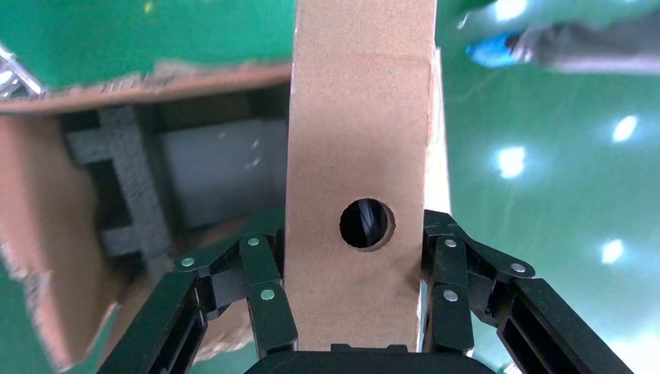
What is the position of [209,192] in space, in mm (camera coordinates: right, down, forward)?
(-212, 4, 588)

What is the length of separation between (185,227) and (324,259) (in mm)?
523

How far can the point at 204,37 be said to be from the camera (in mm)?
487

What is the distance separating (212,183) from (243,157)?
6.9cm

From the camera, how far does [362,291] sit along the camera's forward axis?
0.123 meters

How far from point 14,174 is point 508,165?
2.785 feet

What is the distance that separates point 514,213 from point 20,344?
984 millimetres

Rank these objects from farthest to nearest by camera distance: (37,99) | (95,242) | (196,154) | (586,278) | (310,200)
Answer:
(586,278)
(196,154)
(95,242)
(37,99)
(310,200)

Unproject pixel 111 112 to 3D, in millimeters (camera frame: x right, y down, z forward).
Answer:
(-279, -99, 426)

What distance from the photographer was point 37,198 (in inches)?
14.20

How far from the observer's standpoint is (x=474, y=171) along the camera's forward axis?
763 millimetres

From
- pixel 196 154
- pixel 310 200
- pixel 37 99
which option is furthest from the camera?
pixel 196 154

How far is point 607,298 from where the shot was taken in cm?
94.3

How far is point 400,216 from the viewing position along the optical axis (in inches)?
4.79

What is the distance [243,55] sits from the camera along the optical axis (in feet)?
1.660

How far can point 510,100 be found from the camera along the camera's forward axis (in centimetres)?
74.1

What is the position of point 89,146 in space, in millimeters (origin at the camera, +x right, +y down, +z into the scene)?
(-311, -57, 430)

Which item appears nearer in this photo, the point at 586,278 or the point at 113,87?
the point at 113,87

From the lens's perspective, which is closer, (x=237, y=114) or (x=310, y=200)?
(x=310, y=200)

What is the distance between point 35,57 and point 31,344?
43.7 cm

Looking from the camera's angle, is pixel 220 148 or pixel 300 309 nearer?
pixel 300 309

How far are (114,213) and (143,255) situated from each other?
0.081m

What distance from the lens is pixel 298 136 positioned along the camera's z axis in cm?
11.7
